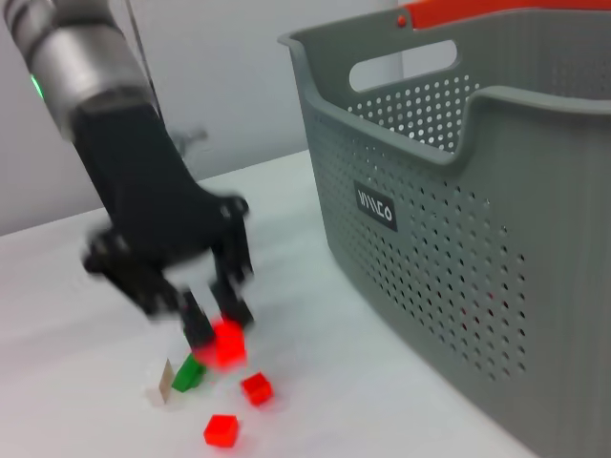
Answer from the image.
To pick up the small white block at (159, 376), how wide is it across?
16 mm.
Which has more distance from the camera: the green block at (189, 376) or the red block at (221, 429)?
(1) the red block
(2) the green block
(2) the green block
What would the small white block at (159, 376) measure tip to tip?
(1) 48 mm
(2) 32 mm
(2) 32 mm
